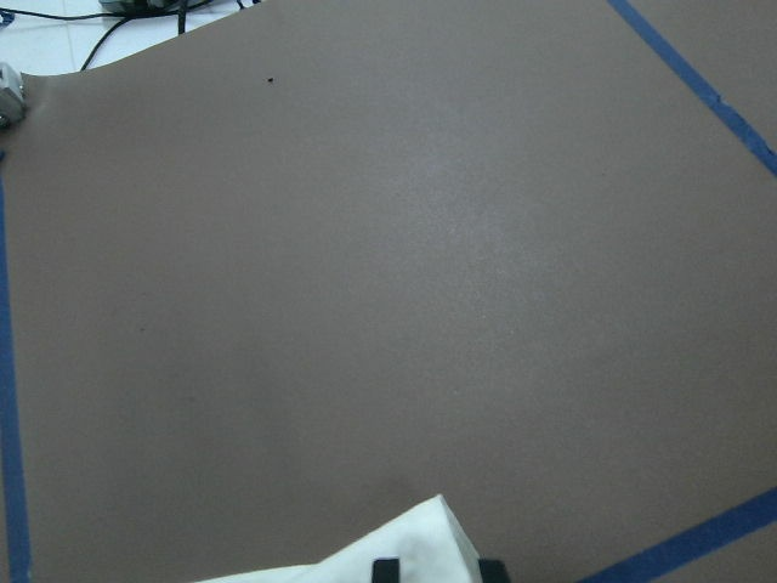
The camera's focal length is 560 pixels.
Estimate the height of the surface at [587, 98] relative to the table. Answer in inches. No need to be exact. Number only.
0
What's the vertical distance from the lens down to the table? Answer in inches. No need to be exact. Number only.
10
